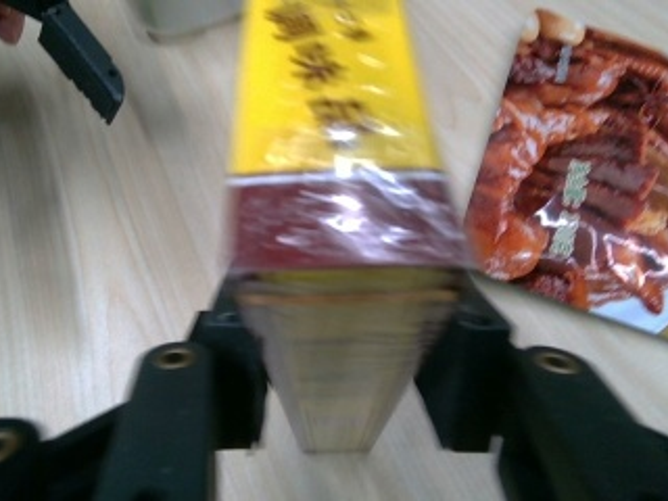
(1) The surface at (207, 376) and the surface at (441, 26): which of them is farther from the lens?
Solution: surface at (441, 26)
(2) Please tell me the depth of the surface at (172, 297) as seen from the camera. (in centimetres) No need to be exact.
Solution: 17
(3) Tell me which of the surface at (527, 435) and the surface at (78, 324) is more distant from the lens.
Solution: surface at (78, 324)
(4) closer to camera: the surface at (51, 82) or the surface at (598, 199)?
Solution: surface at (598, 199)
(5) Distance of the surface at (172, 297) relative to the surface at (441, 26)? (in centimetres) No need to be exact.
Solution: 20
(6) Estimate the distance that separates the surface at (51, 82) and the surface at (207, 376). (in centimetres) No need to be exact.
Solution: 25
